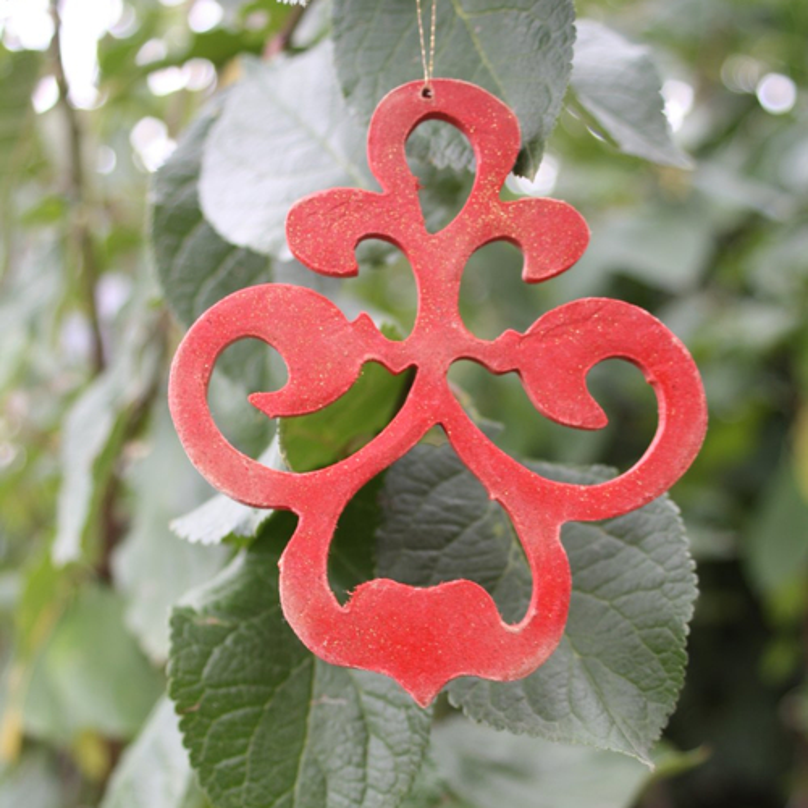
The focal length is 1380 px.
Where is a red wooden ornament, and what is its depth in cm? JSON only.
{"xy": [432, 346], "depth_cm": 23.2}
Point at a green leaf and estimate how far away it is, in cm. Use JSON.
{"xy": [603, 613], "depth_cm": 25.0}
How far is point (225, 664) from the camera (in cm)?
25.3
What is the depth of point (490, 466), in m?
0.229
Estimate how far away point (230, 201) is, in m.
0.278
